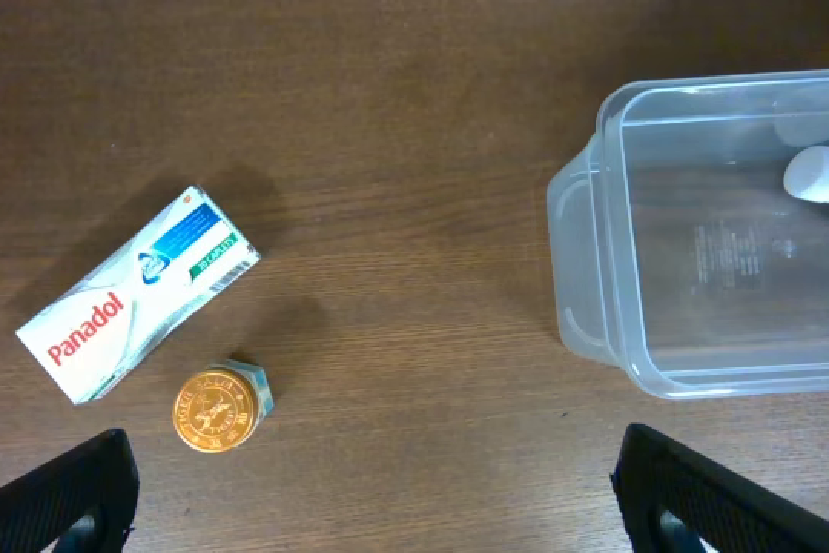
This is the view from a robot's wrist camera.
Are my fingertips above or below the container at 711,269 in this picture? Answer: In the picture, the fingertips are below the container at 711,269.
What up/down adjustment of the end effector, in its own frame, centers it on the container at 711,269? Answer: For the arm to point straight at the container at 711,269, its up/down shift in the gripper's own frame is 2.2 inches down.
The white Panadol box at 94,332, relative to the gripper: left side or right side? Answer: Measured against the claw, the white Panadol box lies left.
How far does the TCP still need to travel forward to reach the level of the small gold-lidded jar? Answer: The gripper's remaining advance to be level with the small gold-lidded jar is 4.5 inches.
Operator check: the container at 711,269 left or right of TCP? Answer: Horizontally, the container at 711,269 is offset from the gripper to the right.
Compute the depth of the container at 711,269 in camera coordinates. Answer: The container at 711,269 sits 12.0 inches from the camera.
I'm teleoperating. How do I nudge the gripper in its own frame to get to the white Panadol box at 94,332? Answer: The hand-frame displacement from the fingertips to the white Panadol box at 94,332 is 5.8 inches left, 2.6 inches down and 5.7 inches forward.
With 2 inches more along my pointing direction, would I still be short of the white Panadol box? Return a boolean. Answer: true
